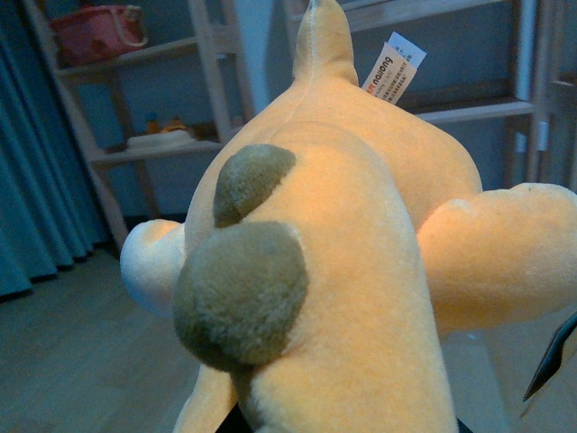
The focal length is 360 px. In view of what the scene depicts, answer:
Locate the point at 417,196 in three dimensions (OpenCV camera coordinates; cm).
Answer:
(4.4, -0.8, 12.1)

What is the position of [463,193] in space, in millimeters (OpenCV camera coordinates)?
(63, -10, 128)

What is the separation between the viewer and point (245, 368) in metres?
0.057

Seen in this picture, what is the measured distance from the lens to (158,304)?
15.2cm

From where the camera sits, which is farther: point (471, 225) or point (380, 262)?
point (471, 225)

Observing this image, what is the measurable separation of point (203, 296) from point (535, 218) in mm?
110

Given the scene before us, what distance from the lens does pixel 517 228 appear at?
0.111 m

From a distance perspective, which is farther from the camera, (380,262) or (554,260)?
(554,260)

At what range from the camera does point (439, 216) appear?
120mm

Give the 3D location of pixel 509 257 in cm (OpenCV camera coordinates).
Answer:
(6.8, 1.1, 10.9)

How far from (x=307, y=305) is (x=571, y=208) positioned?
10.7 centimetres

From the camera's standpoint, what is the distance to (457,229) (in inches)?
4.51

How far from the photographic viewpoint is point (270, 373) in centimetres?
5.5

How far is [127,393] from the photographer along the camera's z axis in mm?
879

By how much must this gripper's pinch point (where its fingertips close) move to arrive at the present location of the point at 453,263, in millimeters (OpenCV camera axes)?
(44, -9, 11)

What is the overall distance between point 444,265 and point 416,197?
2.4 centimetres

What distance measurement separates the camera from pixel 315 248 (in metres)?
0.061

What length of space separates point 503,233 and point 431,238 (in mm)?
21

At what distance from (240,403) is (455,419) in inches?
1.45

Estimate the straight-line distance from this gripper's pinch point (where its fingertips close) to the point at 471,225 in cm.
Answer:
5.7

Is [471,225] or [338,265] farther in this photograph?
[471,225]

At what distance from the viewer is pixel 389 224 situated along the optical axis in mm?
73
